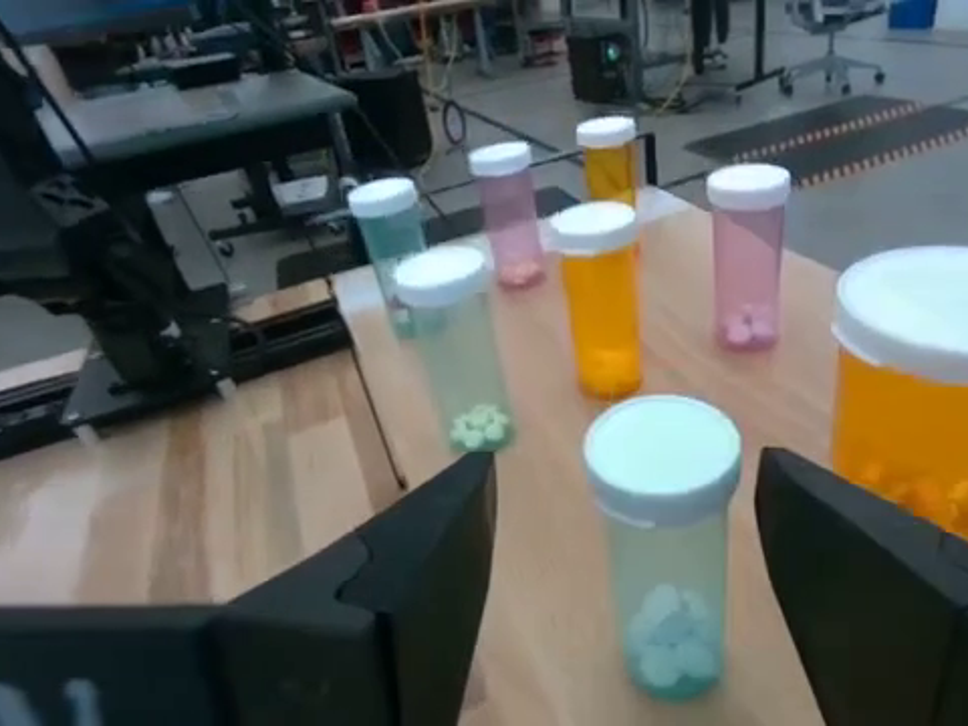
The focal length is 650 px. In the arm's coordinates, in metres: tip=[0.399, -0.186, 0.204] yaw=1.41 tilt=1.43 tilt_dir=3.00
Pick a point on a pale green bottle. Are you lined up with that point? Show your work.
Pale green bottle: pixel (664, 543)
Going straight down, the gripper lands at: (630, 475)
Offset right in the picture ≈ 0.005 m
Offset up in the picture ≈ -0.009 m
Picture right, in the arm's axes = (cos(yaw), sin(yaw)) = (cos(1.41), sin(1.41)) = (0.160, 0.987)
Picture up, in the arm's axes = (-sin(yaw), cos(yaw)) = (-0.987, 0.160)
Move = offset right * picture right + offset up * picture up = 0.005 * (0.160, 0.987) + (-0.009) * (-0.987, 0.160) = (0.010, 0.003) m
Goal = tip + move = (0.399, -0.186) + (0.010, 0.003) = (0.409, -0.183) m
Distance to move = sqrt(0.010^2 + 0.003^2) = 0.010 m
Lined up (within 0.02 m)? 0.010 < 0.02, so yes
